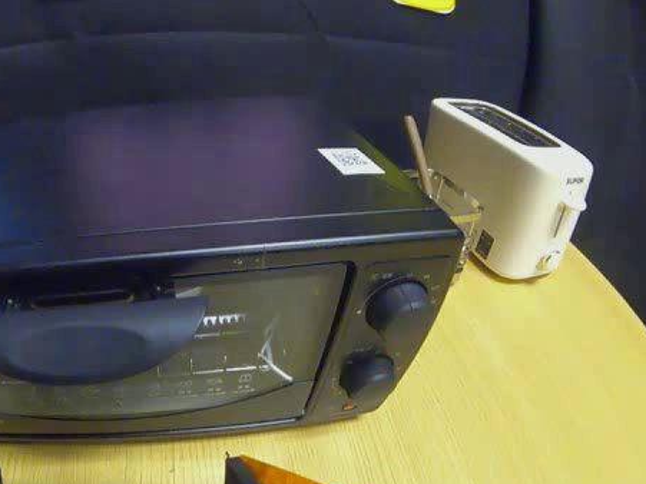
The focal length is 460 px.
What's the range from the camera to point column 231, row 62?
A) 63.4 centimeters
B) 36.1 centimeters
A
For this image, determine the depth of point column 171, row 194.
A) 12.9 centimeters
B) 32.7 centimeters
C) 20.6 centimeters
C
Need depth of point column 195, row 204 from the camera.
A) 73.1 centimeters
B) 19.9 centimeters
C) 30.7 centimeters
D) 47.4 centimeters
B
Now determine: point column 222, row 251 or point column 474, row 118, which is farther from the camera?
A) point column 474, row 118
B) point column 222, row 251
A
Please report the distance between the lens and point column 390, row 194.
A) 34.2 centimeters
B) 10.6 centimeters
C) 23.1 centimeters
D) 15.7 centimeters
C
